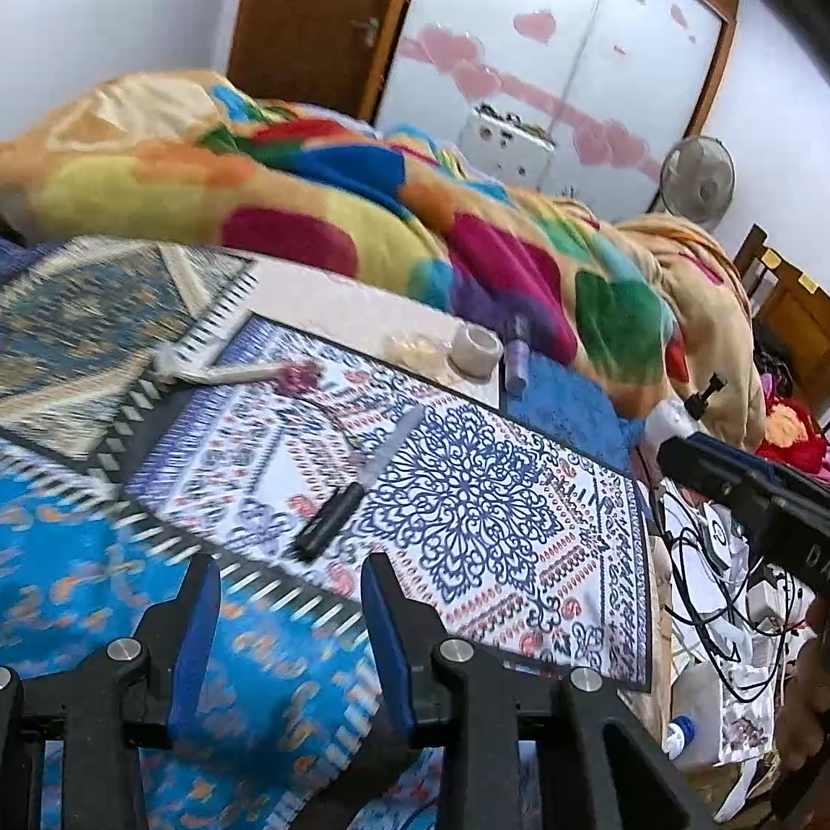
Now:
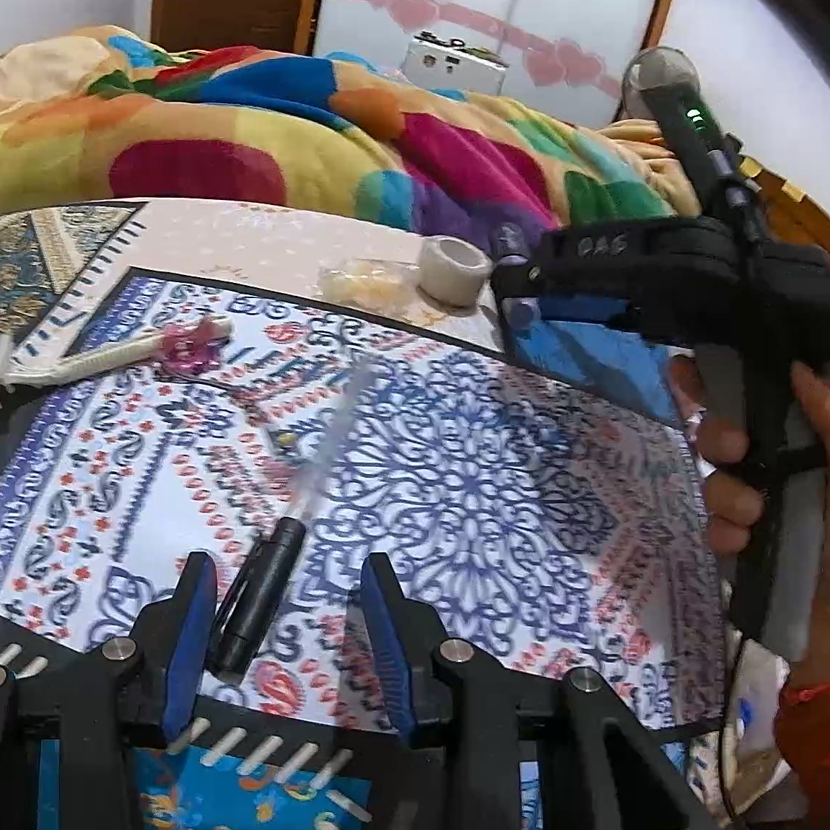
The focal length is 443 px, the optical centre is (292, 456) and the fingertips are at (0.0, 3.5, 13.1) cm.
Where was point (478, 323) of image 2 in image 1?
[484, 387]
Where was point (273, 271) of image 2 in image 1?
[350, 331]
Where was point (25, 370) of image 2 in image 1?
[185, 370]
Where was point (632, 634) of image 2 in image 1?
[566, 599]
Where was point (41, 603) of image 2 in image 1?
[197, 514]
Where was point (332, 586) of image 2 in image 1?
[376, 527]
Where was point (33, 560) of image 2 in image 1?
[191, 488]
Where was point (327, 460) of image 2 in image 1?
[379, 458]
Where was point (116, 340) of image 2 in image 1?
[246, 362]
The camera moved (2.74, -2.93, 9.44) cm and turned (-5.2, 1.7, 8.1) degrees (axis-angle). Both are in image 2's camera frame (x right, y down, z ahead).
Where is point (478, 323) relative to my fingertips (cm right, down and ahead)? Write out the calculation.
In image 1: (484, 387)
Lens distortion: too large to triangulate
Estimated depth ≈ 20.7 cm
Right of the camera ≈ 9.6 cm
Down from the camera ≈ -6.8 cm
From the fingertips = (right, down, depth) − fingertips = (9.6, -6.8, 20.7) − (0.0, 3.5, 13.1) = (9.6, -10.3, 7.6) cm
Would the fingertips close on that exact spot? no
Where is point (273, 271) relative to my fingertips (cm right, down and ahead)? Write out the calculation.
In image 1: (350, 331)
Lens distortion: too large to triangulate
Estimated depth ≈ 20.8 cm
Right of the camera ≈ -0.9 cm
Down from the camera ≈ -9.2 cm
From the fingertips = (right, down, depth) − fingertips = (-0.9, -9.2, 20.8) − (0.0, 3.5, 13.1) = (-0.9, -12.7, 7.7) cm
Would the fingertips close on that exact spot? no
